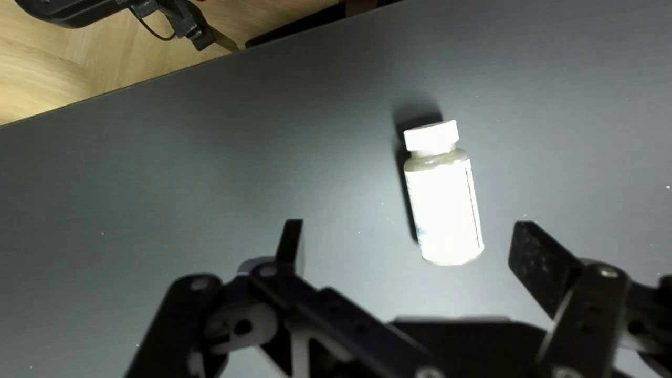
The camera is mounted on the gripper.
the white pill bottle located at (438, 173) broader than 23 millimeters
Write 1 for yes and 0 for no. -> 1
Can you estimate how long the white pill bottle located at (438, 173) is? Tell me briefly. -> Roughly 111 millimeters.
